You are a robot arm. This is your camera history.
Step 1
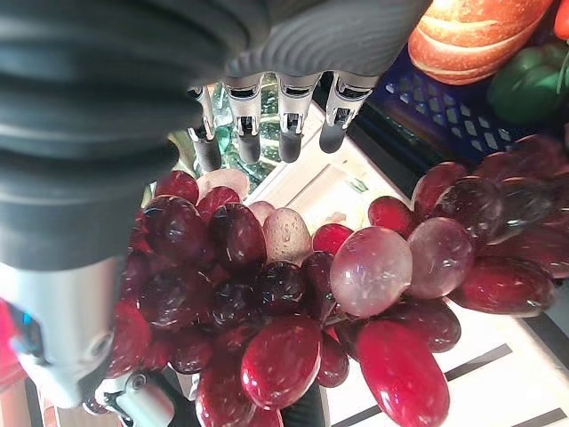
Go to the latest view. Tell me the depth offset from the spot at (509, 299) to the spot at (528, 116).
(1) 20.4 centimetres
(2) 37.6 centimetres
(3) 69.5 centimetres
(1)
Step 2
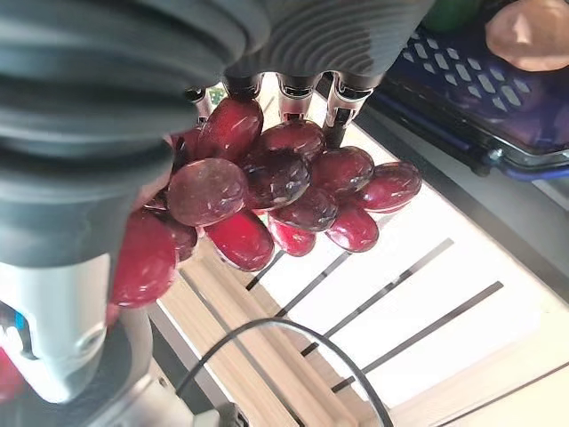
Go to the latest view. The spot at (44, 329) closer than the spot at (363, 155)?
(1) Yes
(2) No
(1)
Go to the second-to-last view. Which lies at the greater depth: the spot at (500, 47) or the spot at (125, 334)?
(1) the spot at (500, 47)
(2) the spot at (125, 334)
(1)
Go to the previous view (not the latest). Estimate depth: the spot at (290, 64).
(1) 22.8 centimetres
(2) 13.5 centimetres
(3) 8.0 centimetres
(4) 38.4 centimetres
(3)
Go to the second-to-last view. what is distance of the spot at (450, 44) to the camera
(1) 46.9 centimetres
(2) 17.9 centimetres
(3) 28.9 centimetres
(3)
